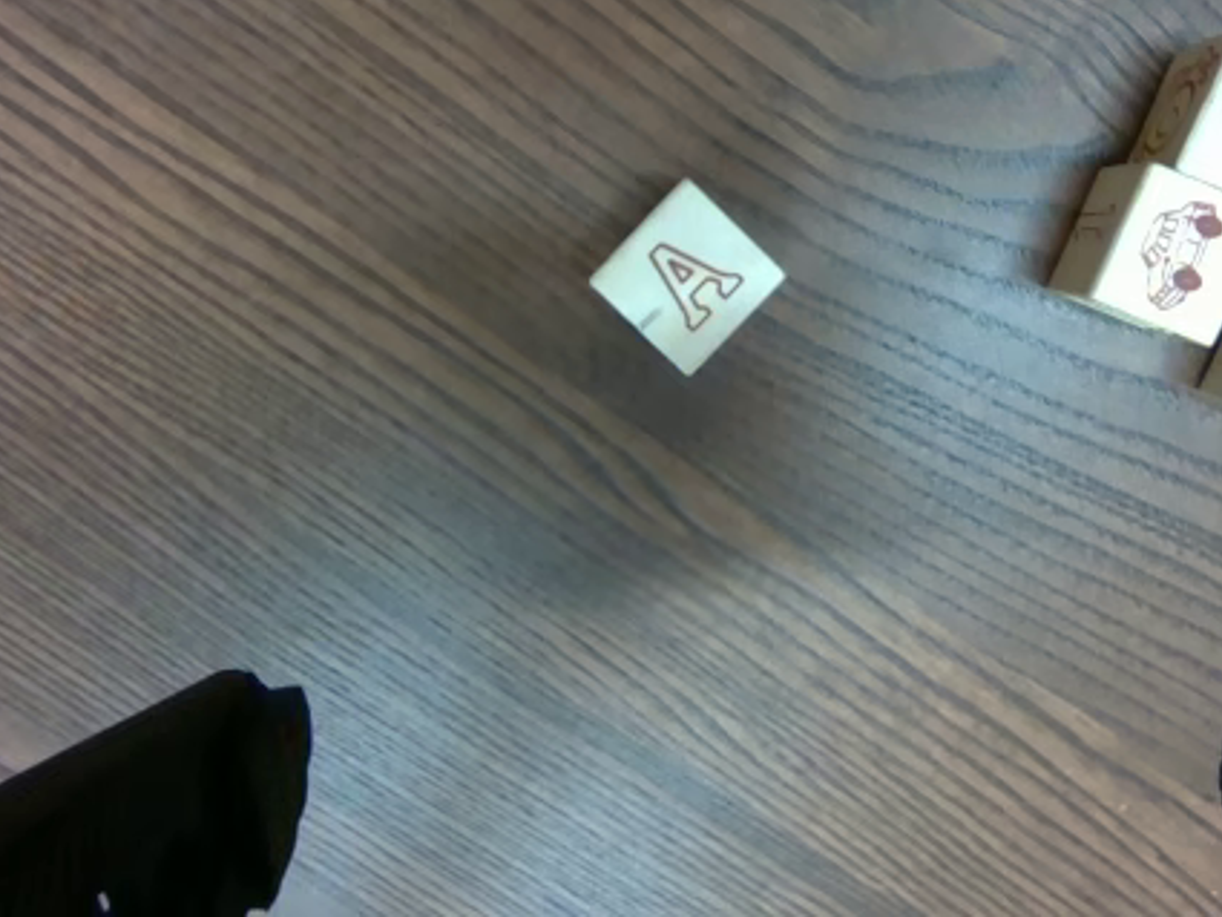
The width across the cream cube at column 685, row 280 works out to 2.9 cm.
